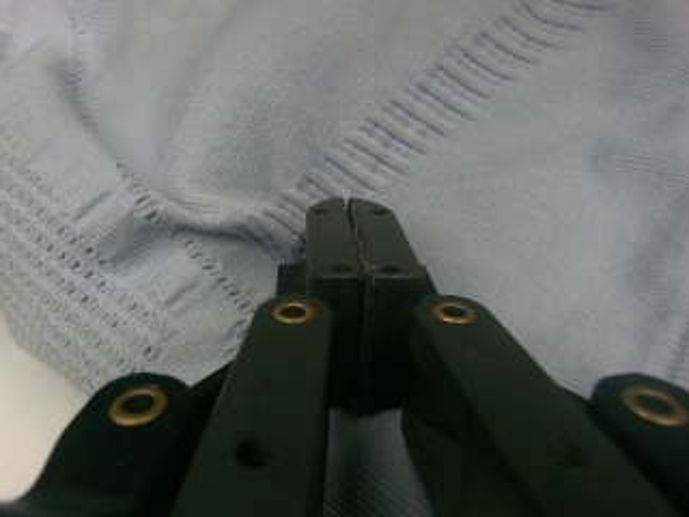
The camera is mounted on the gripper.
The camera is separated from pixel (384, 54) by 114 mm.
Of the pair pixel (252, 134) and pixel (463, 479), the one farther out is pixel (252, 134).
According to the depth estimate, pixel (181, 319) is 90 mm from the camera.
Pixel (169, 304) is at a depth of 90 mm.
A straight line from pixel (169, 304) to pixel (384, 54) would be 77 mm long.
